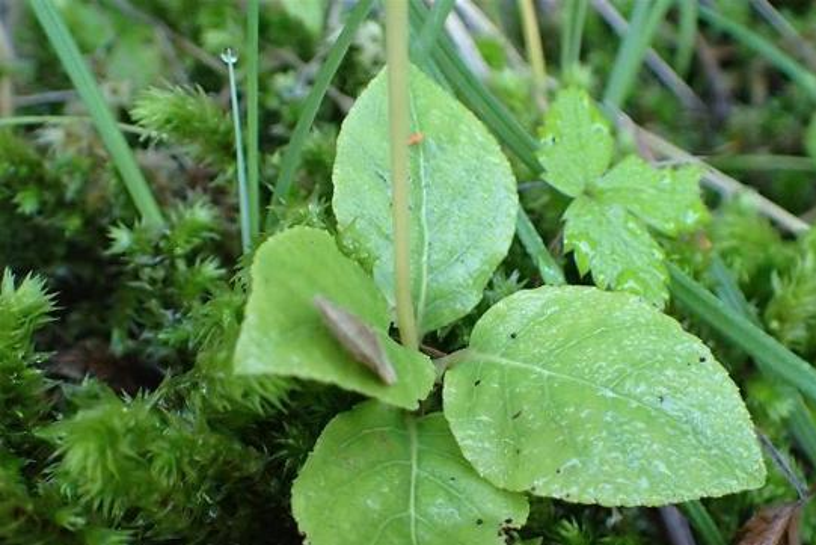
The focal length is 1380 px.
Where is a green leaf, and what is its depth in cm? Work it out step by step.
Pixel: (598, 403)
Edge pixels: (456, 364), (757, 446)
Size in pixels = √((757 − 456)² + (446 − 364)²) = 312 px
Real size ≈ 3.1 cm
Distance = focal length × real size / size in pixels = 1380 × 3.1 / 312 = 13.7 cm
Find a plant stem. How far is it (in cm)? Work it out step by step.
Pixel: (239, 153)
Edge pixels: (228, 47), (248, 251)
Size in pixels = √((248 − 228)² + (251 − 47)²) = 205 px
Real size ≈ 2.5 cm
Distance = focal length × real size / size in pixels = 1380 × 2.5 / 205 = 16.8 cm
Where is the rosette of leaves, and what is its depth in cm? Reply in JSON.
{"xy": [498, 391], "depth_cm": 13.8}
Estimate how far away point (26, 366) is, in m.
0.14
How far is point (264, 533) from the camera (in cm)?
14.5
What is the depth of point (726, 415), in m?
0.13
